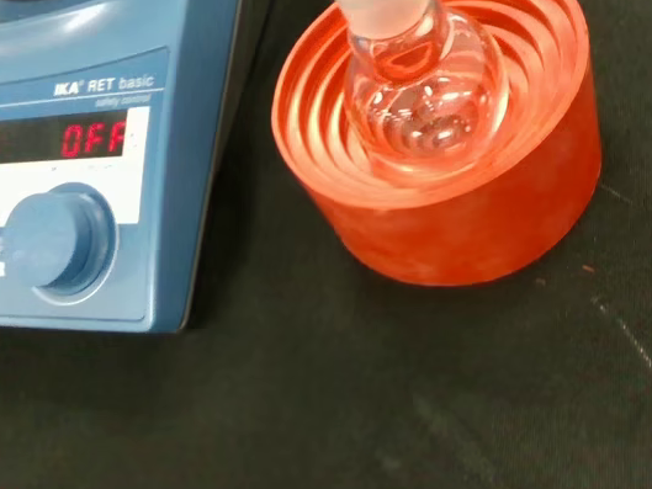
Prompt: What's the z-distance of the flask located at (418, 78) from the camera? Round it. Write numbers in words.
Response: twenty-one centimetres

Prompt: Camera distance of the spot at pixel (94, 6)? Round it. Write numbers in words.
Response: twenty-seven centimetres

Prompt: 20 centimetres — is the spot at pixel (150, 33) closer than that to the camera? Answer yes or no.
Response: no

